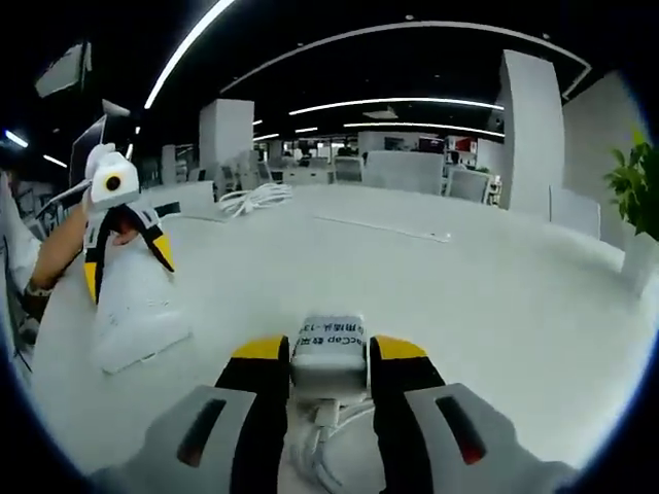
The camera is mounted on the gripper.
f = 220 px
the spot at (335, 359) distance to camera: 3.4 inches.
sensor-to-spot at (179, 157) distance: 171.3 inches.
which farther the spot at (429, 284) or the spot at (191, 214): The spot at (191, 214).
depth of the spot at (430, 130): 158.4 inches.
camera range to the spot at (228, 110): 135.2 inches.
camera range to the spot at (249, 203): 20.2 inches.
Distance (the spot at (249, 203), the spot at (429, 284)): 18.0 inches.
